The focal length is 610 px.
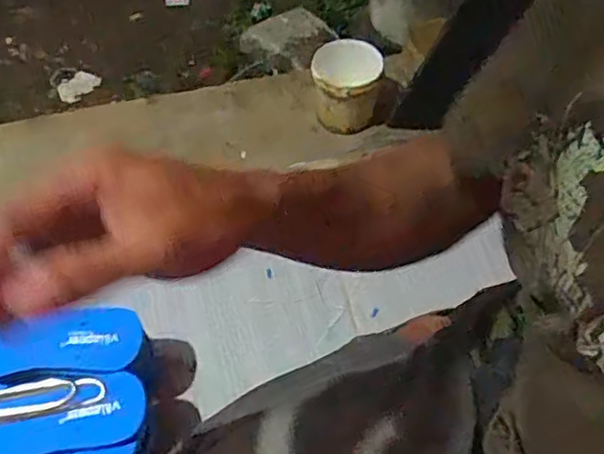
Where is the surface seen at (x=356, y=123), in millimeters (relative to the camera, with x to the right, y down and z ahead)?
(98, -187, 1099)

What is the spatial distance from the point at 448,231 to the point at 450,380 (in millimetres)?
148

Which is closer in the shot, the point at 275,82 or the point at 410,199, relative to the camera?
the point at 410,199

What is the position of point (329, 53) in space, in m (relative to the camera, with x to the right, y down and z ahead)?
(0.049, -0.306, 1.077)

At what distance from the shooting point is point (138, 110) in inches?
45.09

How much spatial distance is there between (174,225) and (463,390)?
334 millimetres

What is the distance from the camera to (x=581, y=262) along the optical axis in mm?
283

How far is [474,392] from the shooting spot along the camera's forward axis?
19.19 inches

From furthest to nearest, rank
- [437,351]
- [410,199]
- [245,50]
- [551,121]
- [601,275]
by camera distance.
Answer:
[245,50]
[437,351]
[410,199]
[551,121]
[601,275]

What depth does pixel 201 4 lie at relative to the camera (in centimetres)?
161.9

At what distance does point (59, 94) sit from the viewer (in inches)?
56.76

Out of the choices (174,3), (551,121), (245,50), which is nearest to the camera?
(551,121)

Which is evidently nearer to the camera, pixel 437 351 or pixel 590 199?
pixel 590 199

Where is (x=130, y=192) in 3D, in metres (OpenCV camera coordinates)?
(-0.066, -0.013, 0.236)

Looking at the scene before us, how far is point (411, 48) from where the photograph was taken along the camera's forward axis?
3.496ft

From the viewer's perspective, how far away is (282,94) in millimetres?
1151

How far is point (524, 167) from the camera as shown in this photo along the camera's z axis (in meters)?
0.339

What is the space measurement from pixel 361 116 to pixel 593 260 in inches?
33.13

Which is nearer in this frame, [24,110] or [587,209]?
[587,209]

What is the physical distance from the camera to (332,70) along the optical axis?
1.080m

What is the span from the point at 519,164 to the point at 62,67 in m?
1.433

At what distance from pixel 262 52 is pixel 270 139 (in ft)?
1.300

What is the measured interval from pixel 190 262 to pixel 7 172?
1.010 meters
